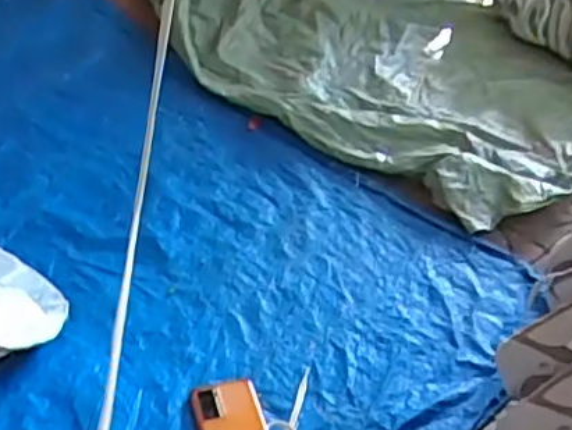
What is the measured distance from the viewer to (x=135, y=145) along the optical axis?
1264 millimetres

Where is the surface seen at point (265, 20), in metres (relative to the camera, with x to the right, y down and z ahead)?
(-0.042, -0.383, 1.561)

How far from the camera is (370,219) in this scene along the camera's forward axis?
1.197 m

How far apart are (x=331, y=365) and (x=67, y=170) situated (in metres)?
0.541

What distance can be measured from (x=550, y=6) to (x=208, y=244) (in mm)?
854

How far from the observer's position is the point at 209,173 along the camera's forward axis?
1.259m

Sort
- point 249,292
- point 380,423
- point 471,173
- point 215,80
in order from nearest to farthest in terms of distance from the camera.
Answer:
1. point 380,423
2. point 249,292
3. point 471,173
4. point 215,80

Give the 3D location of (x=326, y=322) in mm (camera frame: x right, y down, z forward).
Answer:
(52, 140, 1042)

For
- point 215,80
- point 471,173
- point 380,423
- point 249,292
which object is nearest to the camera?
point 380,423

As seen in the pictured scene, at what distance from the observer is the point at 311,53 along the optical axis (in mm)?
1496

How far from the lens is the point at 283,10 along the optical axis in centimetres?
157.5

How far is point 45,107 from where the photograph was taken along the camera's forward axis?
1387 mm

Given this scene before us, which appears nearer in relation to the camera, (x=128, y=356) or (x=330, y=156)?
(x=128, y=356)

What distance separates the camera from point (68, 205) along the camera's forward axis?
1.168 metres

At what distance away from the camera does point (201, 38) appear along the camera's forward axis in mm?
1503

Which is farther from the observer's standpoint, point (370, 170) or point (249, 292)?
point (370, 170)

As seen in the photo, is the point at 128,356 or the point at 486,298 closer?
the point at 128,356

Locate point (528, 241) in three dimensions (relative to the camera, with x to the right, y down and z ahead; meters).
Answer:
(0.344, 0.038, 1.170)

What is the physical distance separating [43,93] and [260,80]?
1.302ft

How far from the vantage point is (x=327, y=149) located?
1.293 metres

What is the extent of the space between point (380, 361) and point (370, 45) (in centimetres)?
71.7

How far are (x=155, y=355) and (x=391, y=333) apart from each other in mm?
303

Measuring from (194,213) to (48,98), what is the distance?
43.3cm
